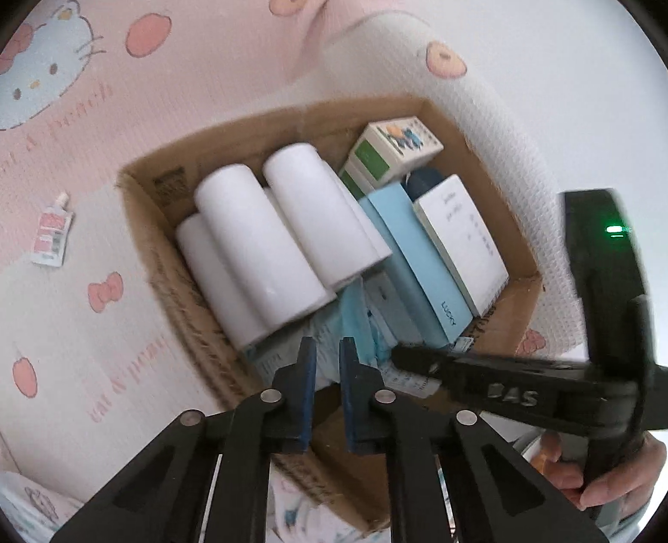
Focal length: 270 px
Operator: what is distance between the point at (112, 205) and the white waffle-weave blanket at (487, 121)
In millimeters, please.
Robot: roughly 475 mm
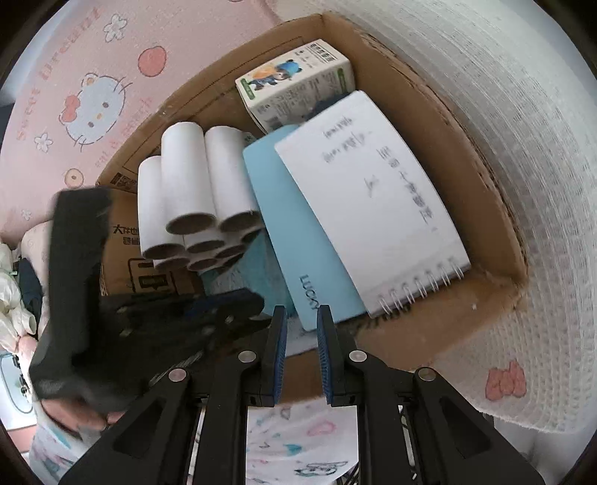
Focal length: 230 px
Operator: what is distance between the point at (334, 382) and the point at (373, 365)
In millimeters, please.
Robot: roughly 15 mm
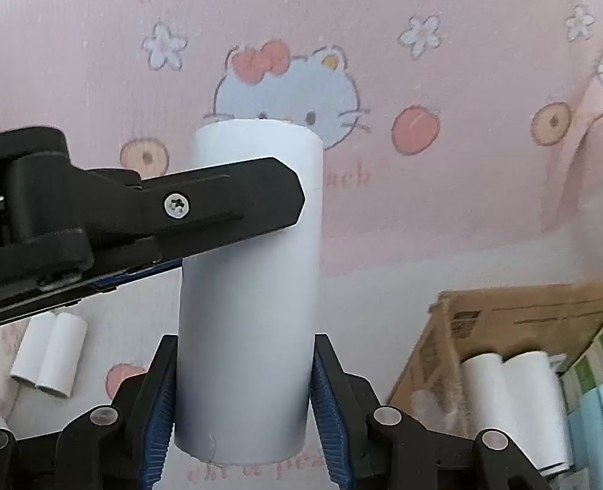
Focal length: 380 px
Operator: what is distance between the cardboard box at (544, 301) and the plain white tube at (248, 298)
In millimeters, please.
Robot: roughly 270 mm
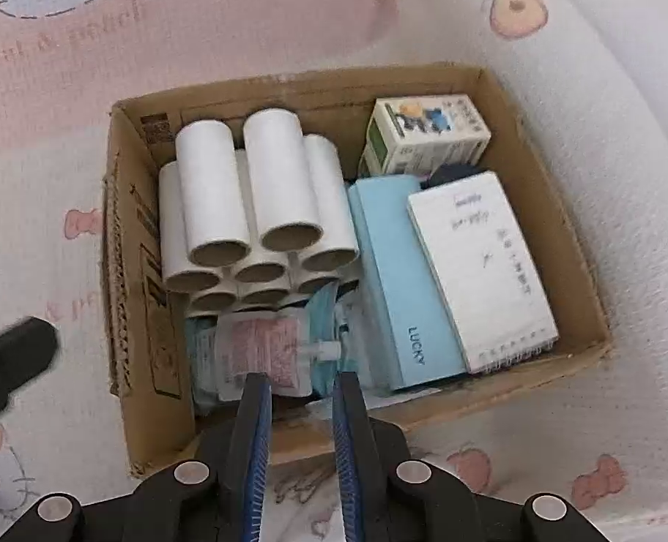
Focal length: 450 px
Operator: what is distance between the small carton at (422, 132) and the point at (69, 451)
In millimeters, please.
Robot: roughly 451 mm
